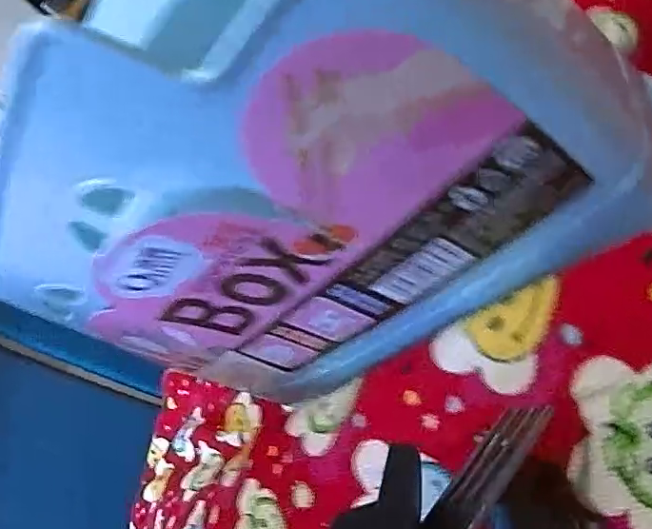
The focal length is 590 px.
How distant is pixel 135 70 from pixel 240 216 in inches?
1.66

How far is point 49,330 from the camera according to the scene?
617 millimetres

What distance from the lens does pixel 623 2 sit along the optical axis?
16.9cm

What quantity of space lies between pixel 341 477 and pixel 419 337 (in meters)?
0.049

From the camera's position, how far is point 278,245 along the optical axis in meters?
0.137

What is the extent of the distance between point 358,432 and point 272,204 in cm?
7.6

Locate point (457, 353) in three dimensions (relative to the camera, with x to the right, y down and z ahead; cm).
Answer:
(3.3, 2.3, 14.4)

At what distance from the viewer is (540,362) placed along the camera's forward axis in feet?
0.398

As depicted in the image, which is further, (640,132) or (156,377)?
(156,377)

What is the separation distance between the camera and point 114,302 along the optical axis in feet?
0.556

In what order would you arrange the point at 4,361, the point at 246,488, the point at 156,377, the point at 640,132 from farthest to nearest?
the point at 156,377 → the point at 4,361 → the point at 246,488 → the point at 640,132

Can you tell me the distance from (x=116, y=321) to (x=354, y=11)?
0.431ft

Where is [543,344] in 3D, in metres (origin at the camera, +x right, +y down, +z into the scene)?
(0.048, 0.018, 0.122)

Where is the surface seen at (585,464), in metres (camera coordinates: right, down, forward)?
(0.052, 0.041, 0.104)

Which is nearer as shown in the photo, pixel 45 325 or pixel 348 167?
pixel 348 167

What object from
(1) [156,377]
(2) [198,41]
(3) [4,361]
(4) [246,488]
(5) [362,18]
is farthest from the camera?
(1) [156,377]

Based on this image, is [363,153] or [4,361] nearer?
[363,153]

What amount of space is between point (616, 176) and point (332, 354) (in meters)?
0.102

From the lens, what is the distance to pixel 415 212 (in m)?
0.126

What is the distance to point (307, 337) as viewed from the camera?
0.174 m

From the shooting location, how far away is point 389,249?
136 mm

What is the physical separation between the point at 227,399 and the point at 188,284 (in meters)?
0.184

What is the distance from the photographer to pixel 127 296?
0.541 ft
